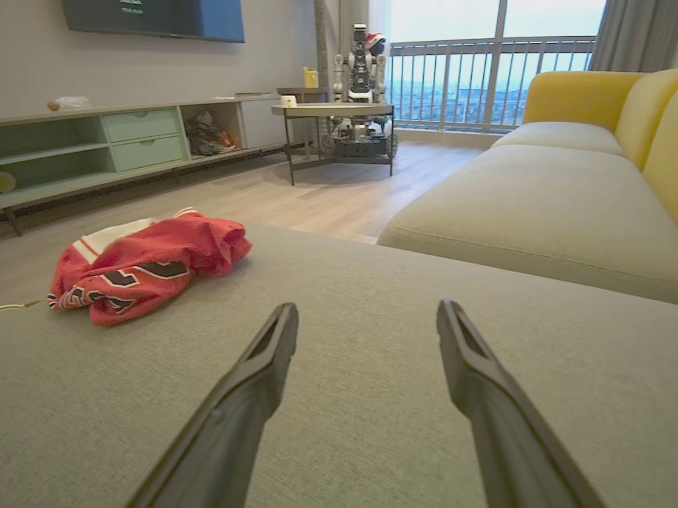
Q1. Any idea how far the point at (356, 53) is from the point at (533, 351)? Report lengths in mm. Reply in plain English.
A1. The point at (533, 351) lies at a distance from the point at (356, 53) of about 3085 millimeters.

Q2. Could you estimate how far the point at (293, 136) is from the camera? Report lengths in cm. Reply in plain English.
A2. Seen from the camera, the point at (293, 136) lies at a depth of 321.0 centimeters.

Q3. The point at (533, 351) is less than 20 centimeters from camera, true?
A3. no

